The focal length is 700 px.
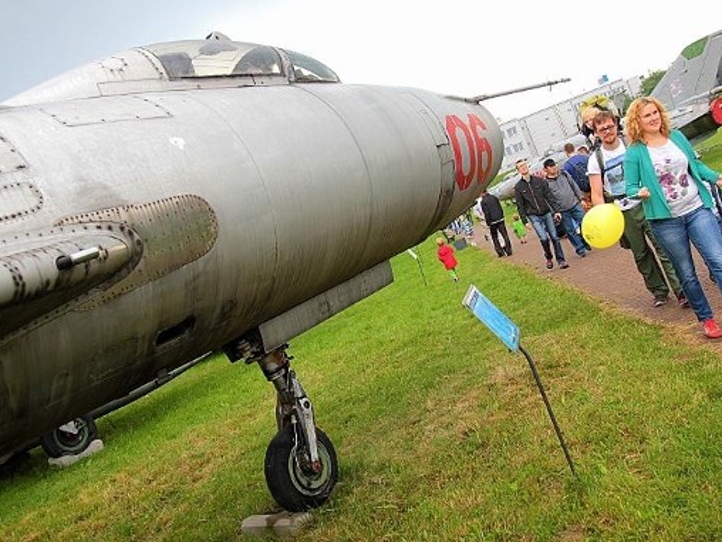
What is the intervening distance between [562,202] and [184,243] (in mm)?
10370

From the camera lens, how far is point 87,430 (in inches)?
411

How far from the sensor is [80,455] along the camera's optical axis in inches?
404

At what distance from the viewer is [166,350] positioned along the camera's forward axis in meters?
3.57

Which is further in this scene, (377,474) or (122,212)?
(377,474)

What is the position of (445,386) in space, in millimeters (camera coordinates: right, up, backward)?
(828, -1126, -6848)

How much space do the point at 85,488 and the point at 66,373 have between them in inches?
236

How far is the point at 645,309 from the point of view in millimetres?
7351

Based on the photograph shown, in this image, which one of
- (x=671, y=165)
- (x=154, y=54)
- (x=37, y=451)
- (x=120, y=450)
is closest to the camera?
(x=154, y=54)

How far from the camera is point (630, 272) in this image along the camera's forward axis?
379 inches

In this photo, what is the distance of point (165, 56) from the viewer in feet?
14.5

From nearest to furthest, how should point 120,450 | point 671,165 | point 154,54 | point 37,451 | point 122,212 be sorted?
point 122,212 < point 154,54 < point 671,165 < point 120,450 < point 37,451

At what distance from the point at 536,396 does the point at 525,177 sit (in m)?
7.50

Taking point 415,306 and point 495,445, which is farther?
point 415,306

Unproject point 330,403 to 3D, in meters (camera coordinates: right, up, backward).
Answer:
(-0.35, -1.51, -8.04)

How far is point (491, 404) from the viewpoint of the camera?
573 centimetres

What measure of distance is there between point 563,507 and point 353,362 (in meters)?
6.50

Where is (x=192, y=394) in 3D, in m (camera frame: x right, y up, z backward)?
(-2.99, -2.20, -12.50)

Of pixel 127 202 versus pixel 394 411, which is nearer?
pixel 127 202

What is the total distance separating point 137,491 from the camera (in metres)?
7.35

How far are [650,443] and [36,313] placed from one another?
3296 millimetres

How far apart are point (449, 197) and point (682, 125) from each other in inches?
757

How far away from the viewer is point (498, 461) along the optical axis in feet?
14.9
